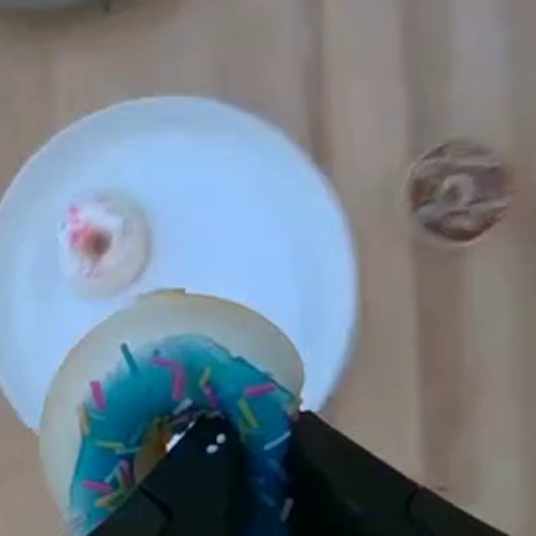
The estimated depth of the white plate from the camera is 32.9 centimeters.
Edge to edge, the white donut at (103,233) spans 4.7 centimeters.
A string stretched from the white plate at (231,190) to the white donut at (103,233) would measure 7.0 centimeters.
